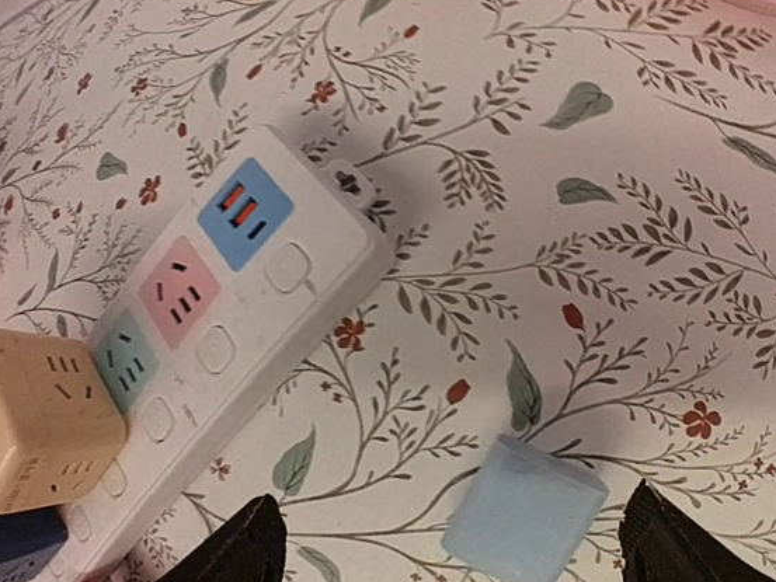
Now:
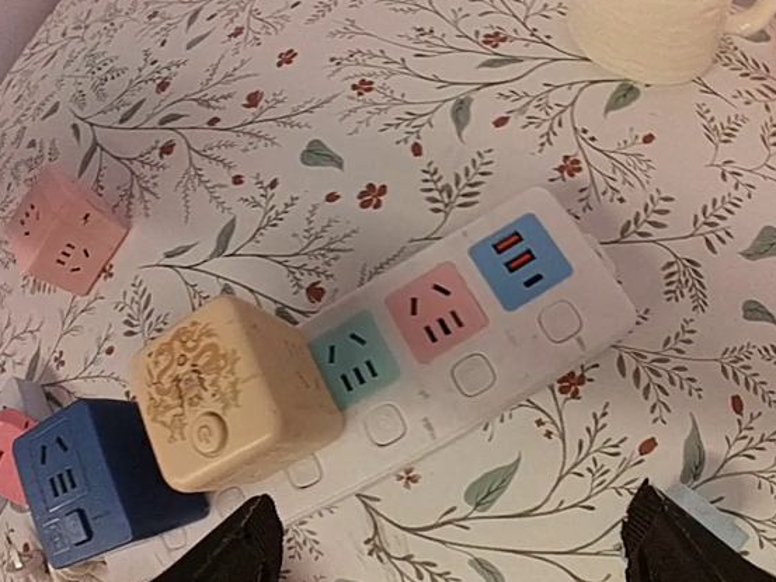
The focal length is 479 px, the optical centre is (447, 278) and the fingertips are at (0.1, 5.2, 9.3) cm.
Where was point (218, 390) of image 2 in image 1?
out of view
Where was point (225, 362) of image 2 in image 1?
out of view
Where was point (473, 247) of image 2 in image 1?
[201, 213]
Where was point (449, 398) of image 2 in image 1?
[200, 380]
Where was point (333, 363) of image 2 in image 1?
[112, 367]
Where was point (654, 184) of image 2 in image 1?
[420, 78]
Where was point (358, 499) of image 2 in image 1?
[187, 499]
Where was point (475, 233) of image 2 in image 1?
[202, 198]
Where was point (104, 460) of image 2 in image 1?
out of view
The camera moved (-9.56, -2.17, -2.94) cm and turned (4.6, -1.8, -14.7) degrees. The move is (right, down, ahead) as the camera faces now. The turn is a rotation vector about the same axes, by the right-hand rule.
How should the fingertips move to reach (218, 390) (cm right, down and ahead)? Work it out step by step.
Same point in image 1: out of view, so can't triangulate
Depth by eye ≈ 14.0 cm
Right of the camera ≈ -7.4 cm
Down from the camera ≈ 3.6 cm
Offset = (right, down, depth) - fingertips = (-7.4, 3.6, 14.0) - (0.1, 5.2, 9.3) = (-7.5, -1.6, 4.7) cm
Between the fingers? no
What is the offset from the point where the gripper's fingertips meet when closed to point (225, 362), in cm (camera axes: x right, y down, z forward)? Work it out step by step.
Same point in image 1: out of view, so can't triangulate
Depth by eye ≈ 14.3 cm
Right of the camera ≈ -7.2 cm
Down from the camera ≈ 2.7 cm
Offset = (right, down, depth) - fingertips = (-7.2, 2.7, 14.3) - (0.1, 5.2, 9.3) = (-7.3, -2.5, 5.0) cm
Between the fingers? no
